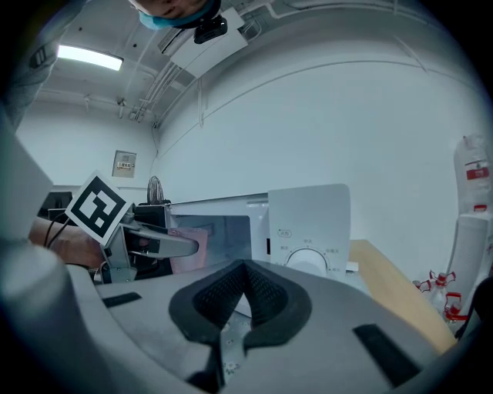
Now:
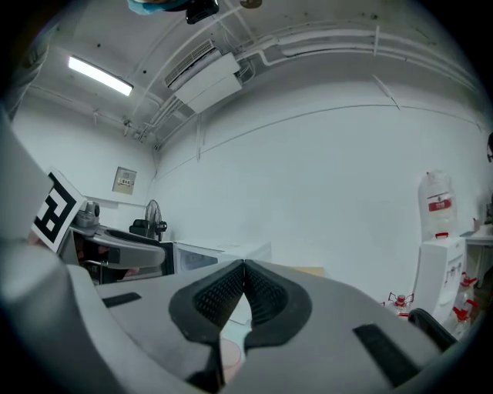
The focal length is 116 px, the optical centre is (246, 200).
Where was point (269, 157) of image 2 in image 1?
[290, 108]
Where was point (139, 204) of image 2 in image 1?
[142, 186]
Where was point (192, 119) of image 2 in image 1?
[191, 87]
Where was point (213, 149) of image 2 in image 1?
[219, 111]
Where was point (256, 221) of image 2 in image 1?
[280, 185]
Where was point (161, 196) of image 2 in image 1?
[163, 174]
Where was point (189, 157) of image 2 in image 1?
[191, 126]
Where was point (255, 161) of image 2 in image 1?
[272, 115]
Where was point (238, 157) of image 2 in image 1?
[250, 113]
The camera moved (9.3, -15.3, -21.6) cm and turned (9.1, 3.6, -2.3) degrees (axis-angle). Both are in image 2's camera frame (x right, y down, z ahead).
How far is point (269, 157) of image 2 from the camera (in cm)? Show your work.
Match in image 1: (290, 108)
Lens distortion: too large to triangulate
Depth ≈ 106.5 cm
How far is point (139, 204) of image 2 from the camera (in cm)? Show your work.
Match in image 1: (142, 186)
Lens distortion: too large to triangulate
Depth ≈ 202.2 cm
